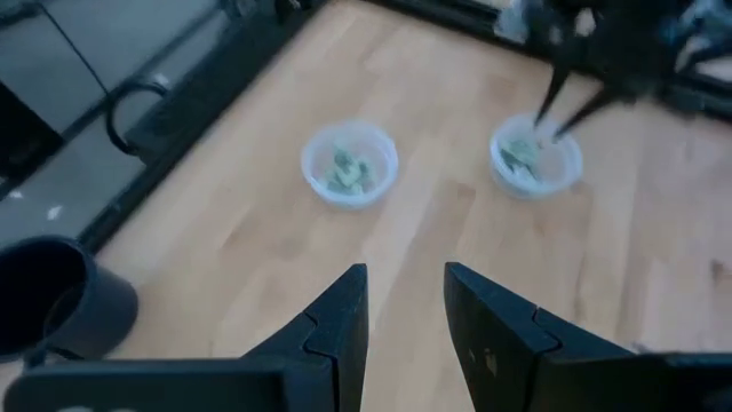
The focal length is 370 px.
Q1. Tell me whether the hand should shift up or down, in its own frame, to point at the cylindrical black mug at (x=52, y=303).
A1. down

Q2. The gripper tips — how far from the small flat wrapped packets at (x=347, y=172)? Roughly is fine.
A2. roughly 34cm

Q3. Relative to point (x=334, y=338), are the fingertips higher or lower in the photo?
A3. higher

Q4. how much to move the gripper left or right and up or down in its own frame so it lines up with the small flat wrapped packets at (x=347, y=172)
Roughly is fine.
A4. 4cm to the left; 5cm down

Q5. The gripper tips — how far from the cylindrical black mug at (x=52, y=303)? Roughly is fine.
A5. roughly 41cm

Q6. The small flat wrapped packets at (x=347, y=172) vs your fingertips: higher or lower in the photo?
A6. higher

